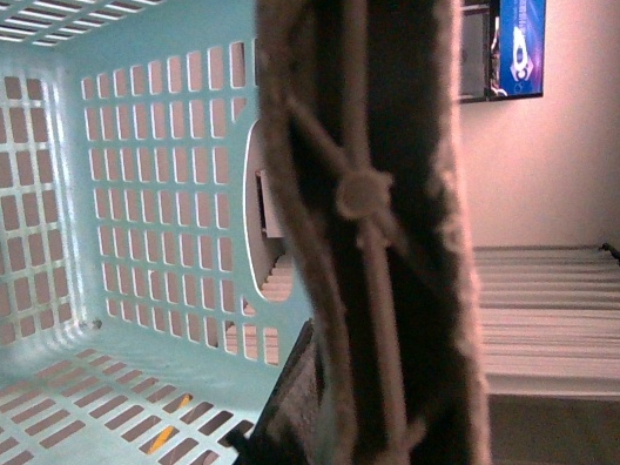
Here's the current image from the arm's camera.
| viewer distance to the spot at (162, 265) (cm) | 31 |
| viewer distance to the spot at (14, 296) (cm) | 30 |
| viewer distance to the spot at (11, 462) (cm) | 23 |
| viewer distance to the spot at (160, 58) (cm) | 27 |
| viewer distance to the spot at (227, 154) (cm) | 27 |
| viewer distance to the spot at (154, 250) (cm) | 31 |
